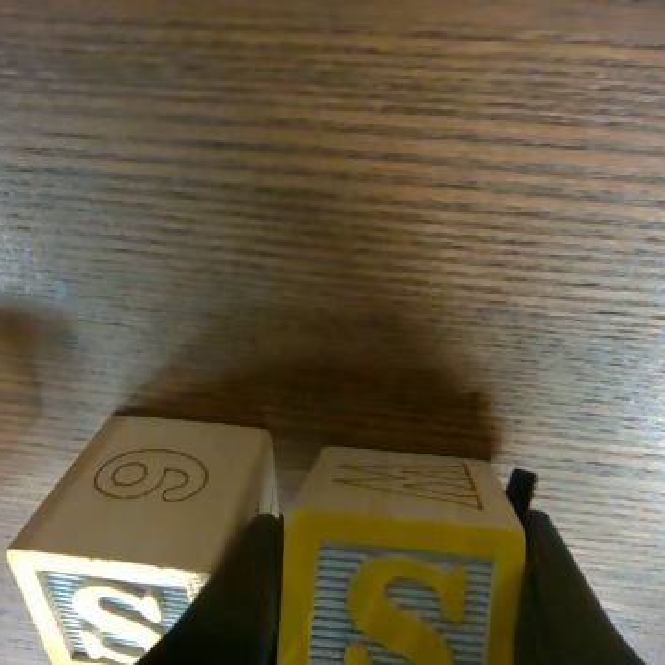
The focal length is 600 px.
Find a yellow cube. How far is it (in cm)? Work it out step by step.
Position in the image: (403, 560)
Edge pixels: (284, 554), (524, 567)
Apparent size = √((524 - 284)² + (567 - 554)²) = 240 px
Actual size ≈ 3.0 cm
Distance = focal length · actual size / apparent size = 600 · 3.0 / 240 = 7.5 cm
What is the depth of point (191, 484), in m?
0.094
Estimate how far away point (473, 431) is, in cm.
10.1
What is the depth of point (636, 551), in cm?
11.1
